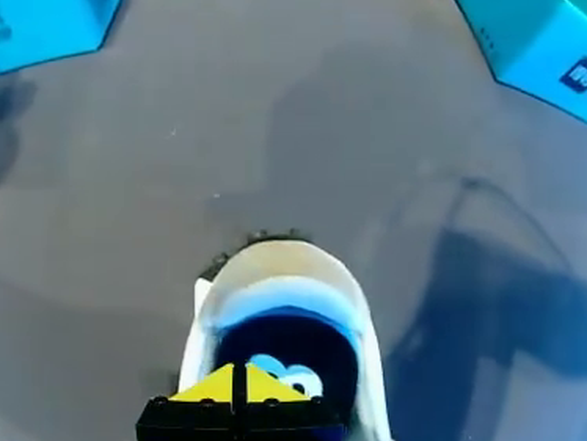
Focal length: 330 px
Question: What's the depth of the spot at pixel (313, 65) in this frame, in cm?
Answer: about 26.2cm

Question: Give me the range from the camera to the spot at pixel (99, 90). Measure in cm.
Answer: about 23.4cm

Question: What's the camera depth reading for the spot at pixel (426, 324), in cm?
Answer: about 21.7cm

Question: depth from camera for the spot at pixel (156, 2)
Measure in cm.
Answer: about 26.8cm

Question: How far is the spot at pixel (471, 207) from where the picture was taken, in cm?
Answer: about 24.6cm

